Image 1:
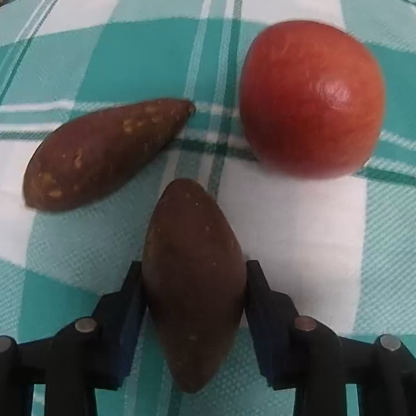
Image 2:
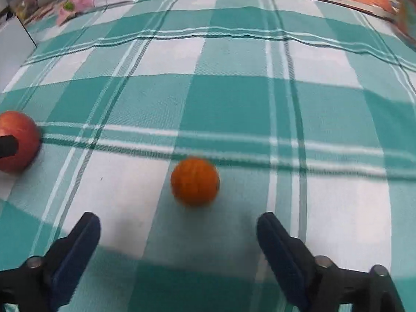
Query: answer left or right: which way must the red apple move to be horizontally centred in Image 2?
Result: Right
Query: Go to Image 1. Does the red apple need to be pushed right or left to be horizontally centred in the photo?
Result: Left
